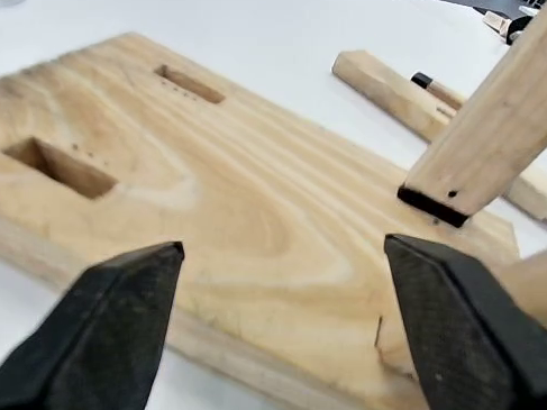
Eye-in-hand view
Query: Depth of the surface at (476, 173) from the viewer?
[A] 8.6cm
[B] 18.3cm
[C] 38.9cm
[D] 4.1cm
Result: [B]
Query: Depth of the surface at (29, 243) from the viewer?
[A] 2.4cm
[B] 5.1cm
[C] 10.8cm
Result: [C]
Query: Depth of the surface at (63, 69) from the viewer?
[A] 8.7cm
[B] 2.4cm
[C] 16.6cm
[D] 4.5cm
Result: [C]
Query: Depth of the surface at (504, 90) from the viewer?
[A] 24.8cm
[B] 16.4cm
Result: [B]
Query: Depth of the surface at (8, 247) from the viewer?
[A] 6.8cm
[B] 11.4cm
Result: [B]
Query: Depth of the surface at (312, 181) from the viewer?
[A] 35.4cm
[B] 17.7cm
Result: [B]
